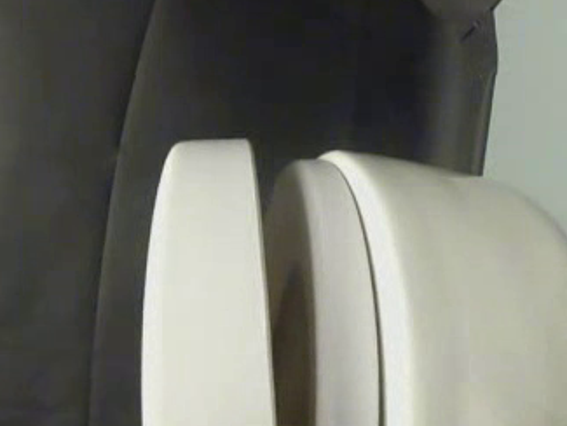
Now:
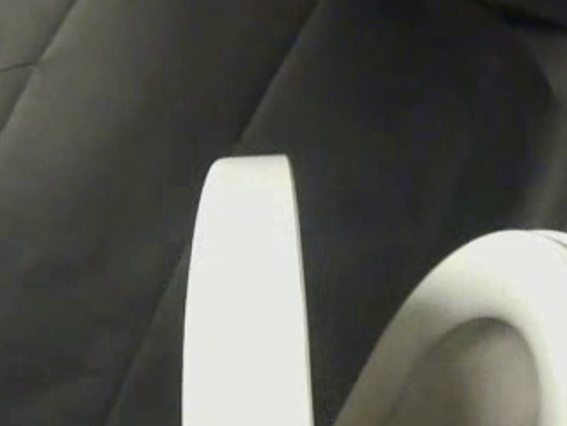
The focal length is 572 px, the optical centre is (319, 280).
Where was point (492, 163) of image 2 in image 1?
[385, 96]
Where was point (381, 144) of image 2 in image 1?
[262, 113]
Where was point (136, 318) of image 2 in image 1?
[85, 346]
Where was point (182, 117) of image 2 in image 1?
[60, 144]
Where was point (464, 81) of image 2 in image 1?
[328, 27]
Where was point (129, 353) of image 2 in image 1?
[91, 380]
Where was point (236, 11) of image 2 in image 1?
[78, 26]
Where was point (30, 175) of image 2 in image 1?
out of view
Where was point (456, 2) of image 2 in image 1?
out of view
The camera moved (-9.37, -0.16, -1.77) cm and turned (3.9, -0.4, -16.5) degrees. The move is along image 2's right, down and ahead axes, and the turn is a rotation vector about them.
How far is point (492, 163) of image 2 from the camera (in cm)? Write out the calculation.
In image 1: (385, 96)
Lens distortion: too large to triangulate
Depth ~ 85.7 cm
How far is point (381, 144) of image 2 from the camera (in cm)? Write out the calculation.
In image 1: (262, 113)
Lens distortion: too large to triangulate
Depth ~ 81.7 cm
